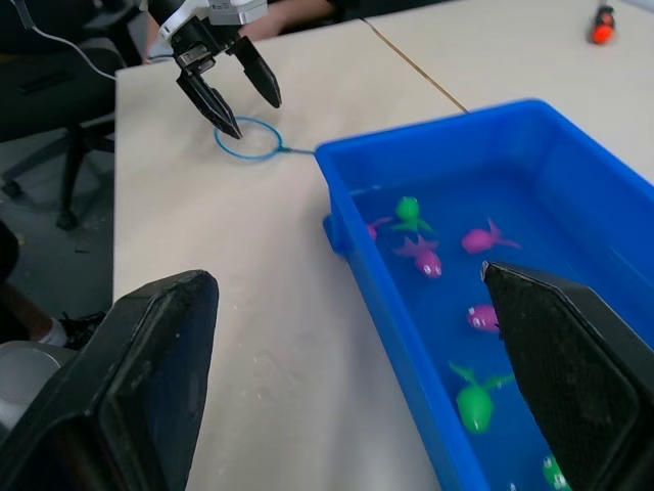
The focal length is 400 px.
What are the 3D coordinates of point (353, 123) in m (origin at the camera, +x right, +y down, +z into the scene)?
(0.029, -0.134, 0.451)

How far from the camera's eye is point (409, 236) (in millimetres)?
317

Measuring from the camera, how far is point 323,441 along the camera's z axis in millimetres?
239

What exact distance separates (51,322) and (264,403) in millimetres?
884

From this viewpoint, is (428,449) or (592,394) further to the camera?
(428,449)

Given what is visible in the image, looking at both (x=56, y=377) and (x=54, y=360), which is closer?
(x=56, y=377)

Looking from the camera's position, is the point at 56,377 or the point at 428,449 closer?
the point at 56,377

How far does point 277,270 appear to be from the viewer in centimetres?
32.4

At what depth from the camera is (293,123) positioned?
1.496 ft

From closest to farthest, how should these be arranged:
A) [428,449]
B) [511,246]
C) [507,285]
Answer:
1. [507,285]
2. [428,449]
3. [511,246]

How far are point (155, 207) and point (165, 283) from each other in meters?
0.335

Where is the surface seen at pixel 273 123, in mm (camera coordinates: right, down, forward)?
(-62, -136, 458)

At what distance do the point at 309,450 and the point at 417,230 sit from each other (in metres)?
0.178

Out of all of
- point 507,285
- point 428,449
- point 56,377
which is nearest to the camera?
point 56,377

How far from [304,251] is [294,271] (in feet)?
0.067

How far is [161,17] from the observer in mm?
356

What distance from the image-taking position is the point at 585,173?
0.298 meters

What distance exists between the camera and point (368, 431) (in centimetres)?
24.1

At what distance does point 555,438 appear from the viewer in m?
0.071

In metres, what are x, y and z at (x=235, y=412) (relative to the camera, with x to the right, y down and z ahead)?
(-0.059, 0.109, 0.254)

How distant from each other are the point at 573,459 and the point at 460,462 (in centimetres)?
11.2

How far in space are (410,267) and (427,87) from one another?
0.293 metres

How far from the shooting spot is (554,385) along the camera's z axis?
71 mm
